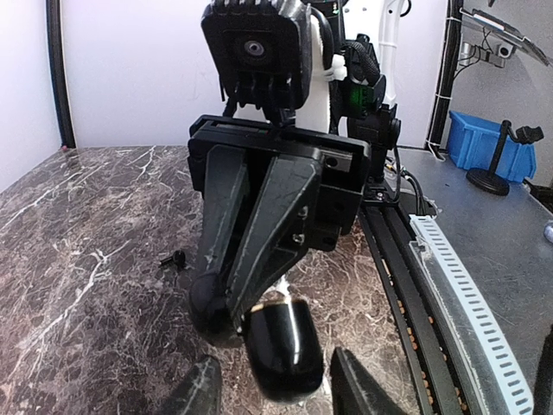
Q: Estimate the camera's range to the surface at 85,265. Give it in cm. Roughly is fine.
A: 31 centimeters
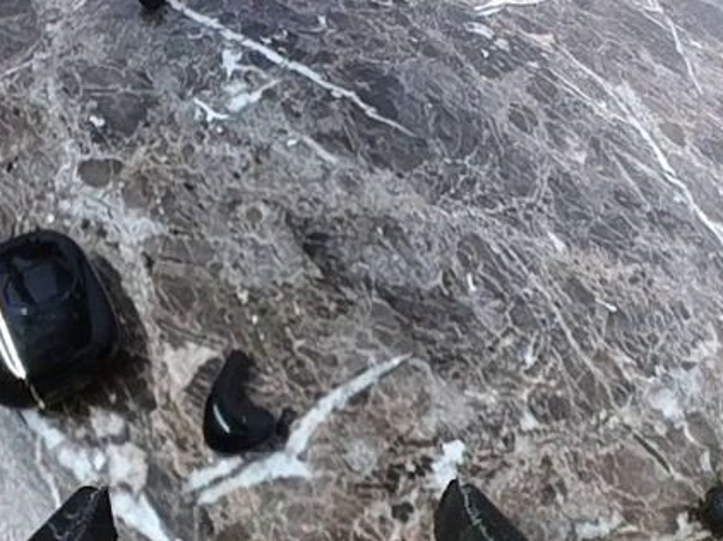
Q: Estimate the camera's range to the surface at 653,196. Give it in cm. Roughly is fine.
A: 23 centimeters
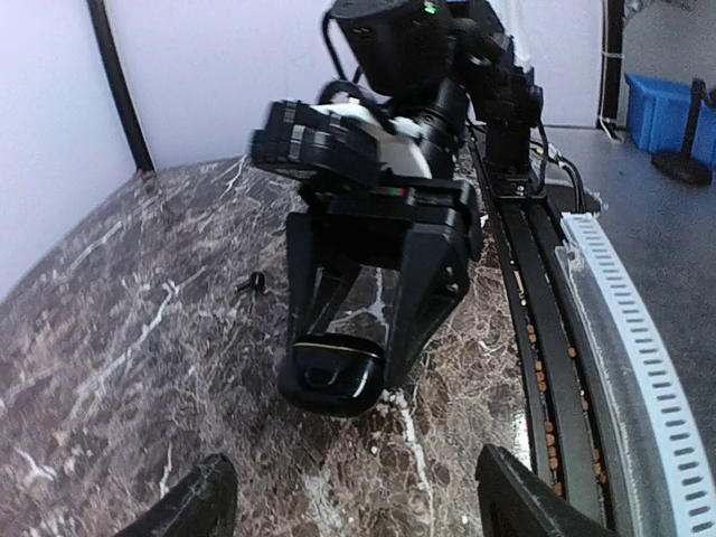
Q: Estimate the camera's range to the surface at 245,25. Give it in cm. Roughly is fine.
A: 61 centimeters
